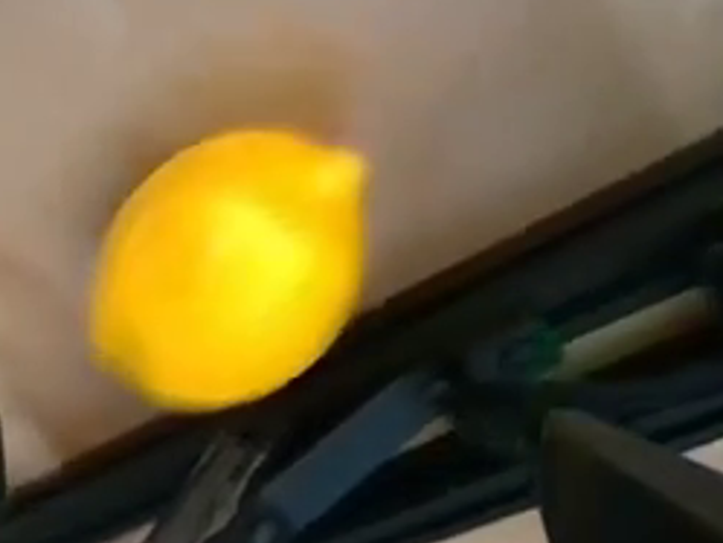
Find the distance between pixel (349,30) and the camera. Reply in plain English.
Close to 184 mm.
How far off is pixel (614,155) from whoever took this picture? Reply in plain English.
205 mm.
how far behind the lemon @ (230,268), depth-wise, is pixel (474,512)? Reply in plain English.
Something like 68 mm.
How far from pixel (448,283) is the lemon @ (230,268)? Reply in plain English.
approx 66 mm
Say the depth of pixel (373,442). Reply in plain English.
213 mm.
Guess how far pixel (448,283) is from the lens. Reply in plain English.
Approximately 219 mm.
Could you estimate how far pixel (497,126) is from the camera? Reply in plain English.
199 mm.
